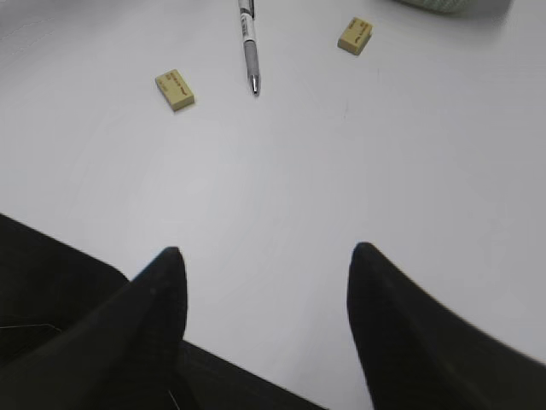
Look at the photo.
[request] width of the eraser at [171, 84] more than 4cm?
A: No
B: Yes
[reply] A
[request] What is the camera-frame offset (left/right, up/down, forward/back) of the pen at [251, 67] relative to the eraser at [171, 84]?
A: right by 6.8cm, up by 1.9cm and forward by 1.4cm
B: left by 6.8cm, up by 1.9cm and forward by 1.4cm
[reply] A
